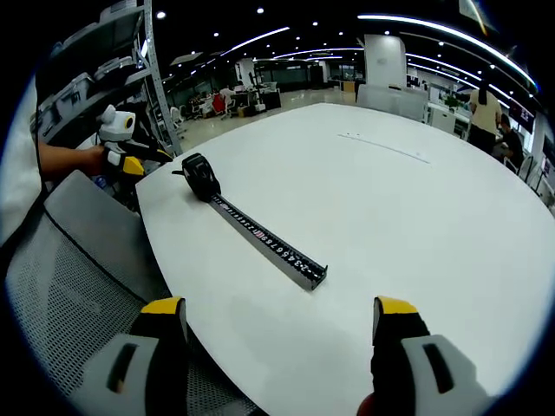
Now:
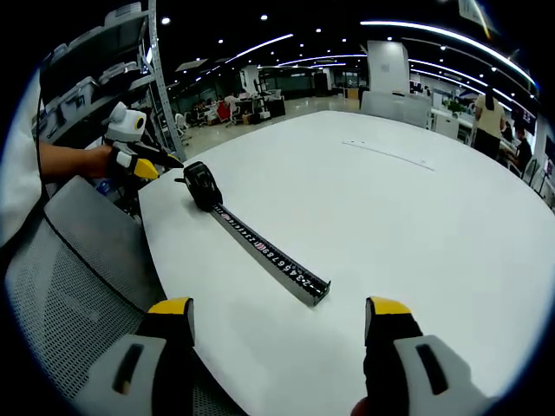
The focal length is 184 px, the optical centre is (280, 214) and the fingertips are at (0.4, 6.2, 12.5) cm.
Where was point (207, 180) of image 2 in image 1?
[206, 171]
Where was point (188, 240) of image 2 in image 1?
[187, 230]
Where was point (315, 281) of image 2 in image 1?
[312, 266]
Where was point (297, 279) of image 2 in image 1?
[296, 264]
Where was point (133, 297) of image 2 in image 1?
[136, 288]
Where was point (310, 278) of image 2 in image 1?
[308, 263]
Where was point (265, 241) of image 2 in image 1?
[264, 229]
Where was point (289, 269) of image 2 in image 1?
[287, 255]
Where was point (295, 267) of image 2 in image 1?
[293, 253]
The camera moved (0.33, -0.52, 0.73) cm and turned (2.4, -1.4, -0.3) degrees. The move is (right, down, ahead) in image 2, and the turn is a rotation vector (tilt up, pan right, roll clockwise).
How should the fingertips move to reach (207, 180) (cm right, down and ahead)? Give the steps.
In image 1: (206, 171)
Lens distortion: small
With the camera's turn undone = (206, 171) rotated by (-2.4, 1.4, 0.3) degrees = (212, 179)
Disparity in x = 212 - 207 = 5 px, too small to triangulate
Estimated depth ≈ 31.5 cm
Right of the camera ≈ -13.5 cm
Down from the camera ≈ -6.2 cm
Offset = (right, down, depth) - fingertips = (-13.5, -6.2, 31.5) - (0.4, 6.2, 12.5) = (-13.9, -12.4, 19.0) cm
Between the fingers? no
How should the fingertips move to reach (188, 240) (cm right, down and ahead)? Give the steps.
In image 1: (187, 230)
Lens distortion: small
With the camera's turn undone = (187, 230) rotated by (-2.4, 1.4, 0.3) degrees = (192, 237)
Disparity in x = 192 - 188 = 4 px, too small to triangulate
Estimated depth ≈ 27.6 cm
Right of the camera ≈ -15.3 cm
Down from the camera ≈ 4.4 cm
Offset = (right, down, depth) - fingertips = (-15.3, 4.4, 27.6) - (0.4, 6.2, 12.5) = (-15.7, -1.8, 15.1) cm
Between the fingers? no
